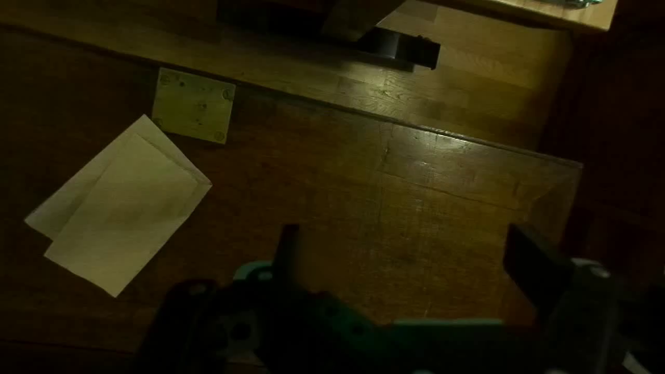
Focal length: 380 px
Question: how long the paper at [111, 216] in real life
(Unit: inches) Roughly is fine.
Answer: 7

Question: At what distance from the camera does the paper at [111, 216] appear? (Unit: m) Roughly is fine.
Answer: 0.42

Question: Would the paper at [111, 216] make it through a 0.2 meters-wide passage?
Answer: yes

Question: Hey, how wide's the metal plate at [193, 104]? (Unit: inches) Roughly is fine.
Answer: 3

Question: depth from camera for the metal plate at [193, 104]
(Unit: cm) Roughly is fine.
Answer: 42

